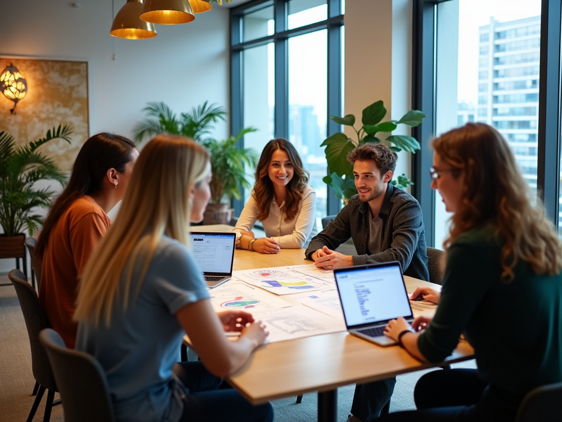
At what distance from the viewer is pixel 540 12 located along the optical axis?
13.1 ft

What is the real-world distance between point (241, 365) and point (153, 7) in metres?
2.07

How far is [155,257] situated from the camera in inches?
55.6

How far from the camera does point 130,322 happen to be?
1.42 meters

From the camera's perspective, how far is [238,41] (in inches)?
303

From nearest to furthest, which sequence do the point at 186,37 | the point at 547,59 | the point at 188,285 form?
the point at 188,285, the point at 547,59, the point at 186,37

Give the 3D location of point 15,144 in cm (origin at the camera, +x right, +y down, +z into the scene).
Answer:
(-313, -78, 653)

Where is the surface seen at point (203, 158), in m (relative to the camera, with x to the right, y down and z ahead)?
(-0.21, -0.15, 1.54)

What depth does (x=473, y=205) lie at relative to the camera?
145 centimetres

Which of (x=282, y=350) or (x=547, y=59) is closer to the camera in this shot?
(x=282, y=350)

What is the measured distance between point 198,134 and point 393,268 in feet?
18.7

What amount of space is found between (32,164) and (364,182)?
481cm

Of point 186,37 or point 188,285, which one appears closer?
point 188,285

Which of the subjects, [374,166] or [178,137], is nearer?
[178,137]

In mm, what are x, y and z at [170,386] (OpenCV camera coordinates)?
(-311, 494, 1570)

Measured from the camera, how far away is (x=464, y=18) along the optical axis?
15.3 feet

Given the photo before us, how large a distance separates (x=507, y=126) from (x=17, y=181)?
4381 millimetres

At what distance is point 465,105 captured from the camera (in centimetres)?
472

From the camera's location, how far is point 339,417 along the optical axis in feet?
9.28

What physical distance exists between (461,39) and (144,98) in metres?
4.14

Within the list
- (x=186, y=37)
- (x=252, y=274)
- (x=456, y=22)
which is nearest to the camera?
(x=252, y=274)

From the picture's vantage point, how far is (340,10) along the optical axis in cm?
575

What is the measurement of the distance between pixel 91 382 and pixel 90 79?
238 inches
